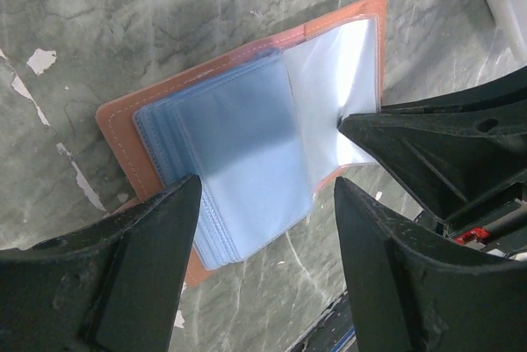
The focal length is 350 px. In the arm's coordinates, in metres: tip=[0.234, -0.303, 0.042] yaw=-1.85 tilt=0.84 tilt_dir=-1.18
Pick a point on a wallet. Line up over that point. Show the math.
Wallet: at (247, 121)
Where the gripper would land: (256, 171)
Error right in the image ≈ -0.004 m
Error up in the image ≈ 0.025 m
Image right, in the arm's axes = (cos(yaw), sin(yaw)) = (cos(-1.85), sin(-1.85)) = (-0.276, -0.961)
Image up, in the arm's axes = (-sin(yaw), cos(yaw)) = (0.961, -0.276)
Move = error right × image right + error up × image up = -0.004 × (-0.276, -0.961) + 0.025 × (0.961, -0.276) = (0.025, -0.003) m
Goal = tip + move = (0.234, -0.303) + (0.025, -0.003) = (0.259, -0.306) m
Length of the move = √(0.025² + (-0.003)²) = 0.025 m
Lined up before moving (within 0.02 m)? 0.025 ≥ 0.02, so no
